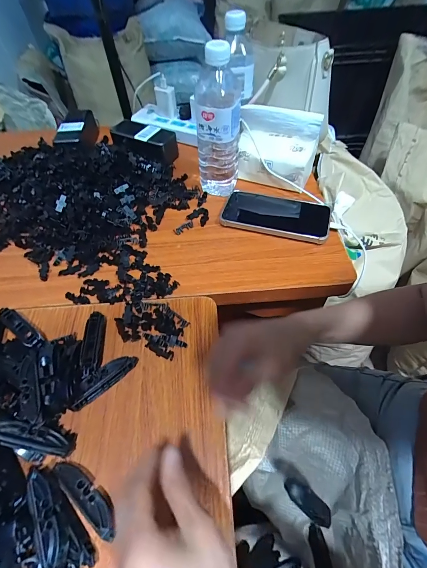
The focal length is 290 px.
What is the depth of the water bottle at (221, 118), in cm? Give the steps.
Endpoints: (220, 39), (213, 195)
Actual size ≈ 23.8 cm
Size in the image = √((220 - 213)² + (195 - 39)²) = 156 px
Depth = focal length × actual size / size in the image = 290 × 23.8 / 156 = 44.2 cm
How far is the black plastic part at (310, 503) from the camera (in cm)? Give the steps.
Endpoints: (286, 478), (330, 524)
Actual size ≈ 6.9 cm
Size in the image = √((330 - 286)² + (524 - 478)²) = 64 px
Depth = focal length × actual size / size in the image = 290 × 6.9 / 64 = 31.3 cm
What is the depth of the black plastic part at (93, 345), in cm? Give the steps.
Endpoints: (93, 312), (85, 373)
Actual size ≈ 7.4 cm
Size in the image = √((93 - 85)² + (373 - 312)²) = 62 px
Depth = focal length × actual size / size in the image = 290 × 7.4 / 62 = 34.6 cm
